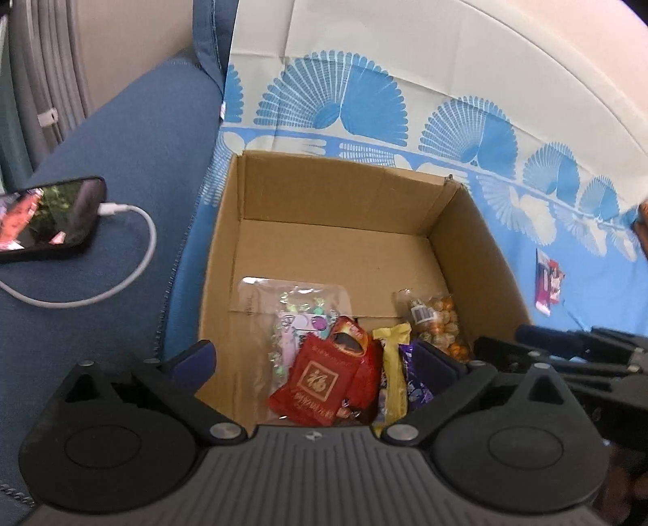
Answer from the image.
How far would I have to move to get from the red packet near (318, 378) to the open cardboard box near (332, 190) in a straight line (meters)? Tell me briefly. I'd say 0.215 meters.
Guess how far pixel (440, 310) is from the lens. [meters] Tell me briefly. It's about 0.323 meters away.
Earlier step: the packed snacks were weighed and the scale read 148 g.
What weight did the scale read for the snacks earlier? The scale read 148 g.
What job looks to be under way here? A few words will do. Sorting or packing wrapped snacks
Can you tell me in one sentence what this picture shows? A gripper is held over an open cardboard box containing several wrapped snacks, with a phone on a charging cable on blue fabric to the left and a blue-and-white shell-patterned cloth behind.
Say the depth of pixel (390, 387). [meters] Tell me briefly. Pixel (390, 387) sits about 0.255 meters away.
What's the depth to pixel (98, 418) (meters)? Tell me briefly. Maybe 0.053 meters.
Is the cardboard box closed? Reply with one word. No
